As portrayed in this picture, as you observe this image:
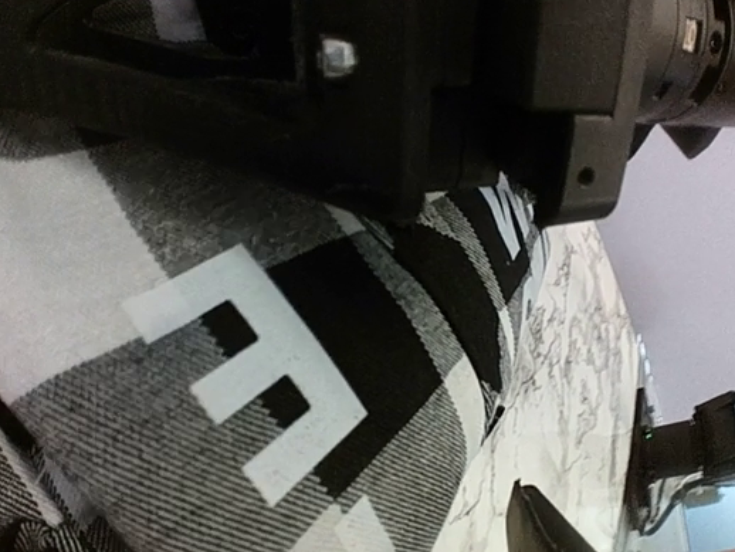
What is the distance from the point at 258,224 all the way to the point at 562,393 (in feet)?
0.90

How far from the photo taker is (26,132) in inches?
2.55

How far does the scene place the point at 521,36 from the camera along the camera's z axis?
0.179 ft

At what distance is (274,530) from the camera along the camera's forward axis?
68 mm

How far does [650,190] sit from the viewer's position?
0.54 m

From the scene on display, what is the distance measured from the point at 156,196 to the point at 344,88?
0.04 metres

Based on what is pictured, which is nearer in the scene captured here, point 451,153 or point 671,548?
point 451,153

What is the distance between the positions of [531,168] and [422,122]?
0.02m

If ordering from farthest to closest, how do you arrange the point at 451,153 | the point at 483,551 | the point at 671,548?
the point at 671,548 > the point at 483,551 > the point at 451,153

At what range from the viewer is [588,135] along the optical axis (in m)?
0.06

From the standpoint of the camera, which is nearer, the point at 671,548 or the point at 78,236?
the point at 78,236

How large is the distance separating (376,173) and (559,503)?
26.6cm

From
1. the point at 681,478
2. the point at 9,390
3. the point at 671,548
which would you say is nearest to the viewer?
the point at 9,390

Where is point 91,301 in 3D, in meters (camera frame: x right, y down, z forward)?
(-0.041, 0.004, 0.063)

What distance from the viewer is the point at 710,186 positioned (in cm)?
49.4

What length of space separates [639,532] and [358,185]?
500mm

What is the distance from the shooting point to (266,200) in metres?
0.09

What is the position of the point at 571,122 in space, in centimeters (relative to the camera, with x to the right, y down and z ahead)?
(2.8, -2.1, 6.0)

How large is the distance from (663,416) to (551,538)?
728mm

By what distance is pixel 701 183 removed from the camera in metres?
0.50

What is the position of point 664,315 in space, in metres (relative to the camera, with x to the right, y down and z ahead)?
(0.413, 0.058, 0.578)

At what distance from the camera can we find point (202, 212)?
8.3cm
